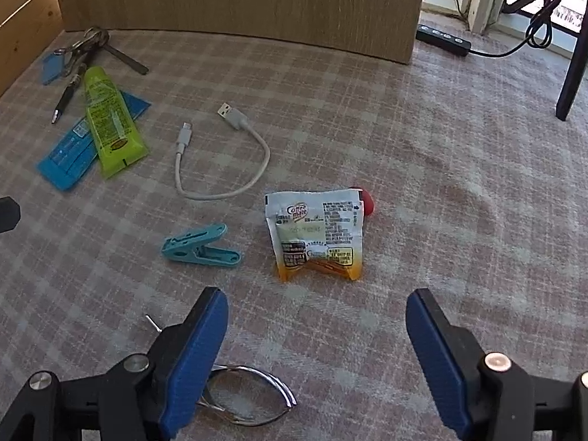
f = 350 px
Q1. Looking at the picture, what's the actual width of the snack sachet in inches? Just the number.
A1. 2.2

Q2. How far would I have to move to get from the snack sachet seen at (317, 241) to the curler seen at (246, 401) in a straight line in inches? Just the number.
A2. 4.2

